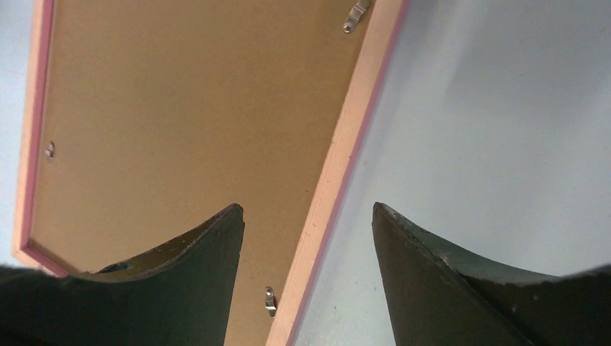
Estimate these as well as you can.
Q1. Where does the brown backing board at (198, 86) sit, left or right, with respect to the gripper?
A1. left

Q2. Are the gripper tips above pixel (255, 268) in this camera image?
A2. yes

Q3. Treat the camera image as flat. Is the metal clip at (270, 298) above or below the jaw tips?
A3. below

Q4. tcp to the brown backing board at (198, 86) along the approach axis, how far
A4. 138 mm

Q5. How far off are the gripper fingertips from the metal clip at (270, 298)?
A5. 135 mm

